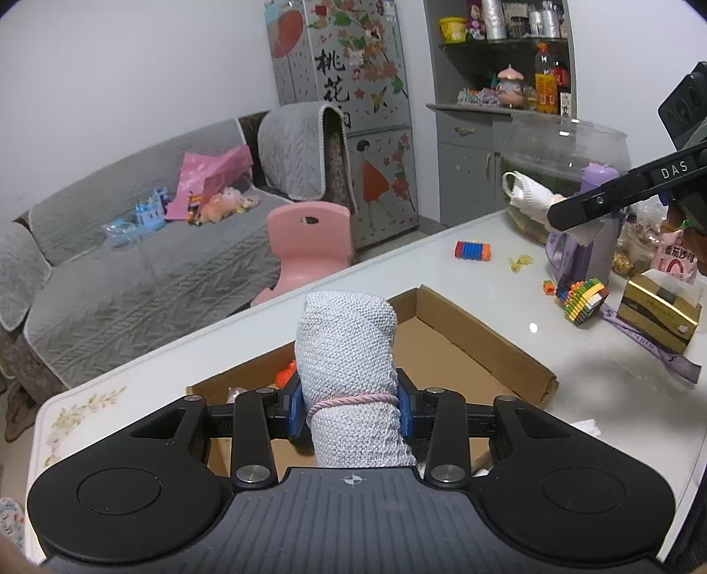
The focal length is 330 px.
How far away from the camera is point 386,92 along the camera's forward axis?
1.271 m

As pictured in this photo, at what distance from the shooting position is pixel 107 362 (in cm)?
90.7

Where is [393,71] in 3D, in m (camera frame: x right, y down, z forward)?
(0.185, -1.045, 1.235)

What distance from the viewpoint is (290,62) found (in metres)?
1.196

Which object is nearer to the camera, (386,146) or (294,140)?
(294,140)

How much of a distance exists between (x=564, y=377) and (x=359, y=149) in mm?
1285

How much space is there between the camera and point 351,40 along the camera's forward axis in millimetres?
1069

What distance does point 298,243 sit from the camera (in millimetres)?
964

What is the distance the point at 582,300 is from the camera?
14.17 inches

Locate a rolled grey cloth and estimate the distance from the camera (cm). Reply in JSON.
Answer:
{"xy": [348, 367], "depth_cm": 10.9}

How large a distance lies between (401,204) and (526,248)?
1102mm

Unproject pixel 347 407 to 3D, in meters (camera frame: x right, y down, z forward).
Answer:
(-0.001, 0.035, 0.103)

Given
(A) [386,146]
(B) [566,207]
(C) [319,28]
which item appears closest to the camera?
(B) [566,207]

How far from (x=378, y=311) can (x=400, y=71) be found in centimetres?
156.7

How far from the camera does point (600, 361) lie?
0.325 metres

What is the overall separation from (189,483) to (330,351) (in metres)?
0.068

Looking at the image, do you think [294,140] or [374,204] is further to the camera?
[374,204]

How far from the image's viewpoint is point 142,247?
3.420 ft

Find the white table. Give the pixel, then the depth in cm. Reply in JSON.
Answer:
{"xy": [442, 265], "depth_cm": 55.5}
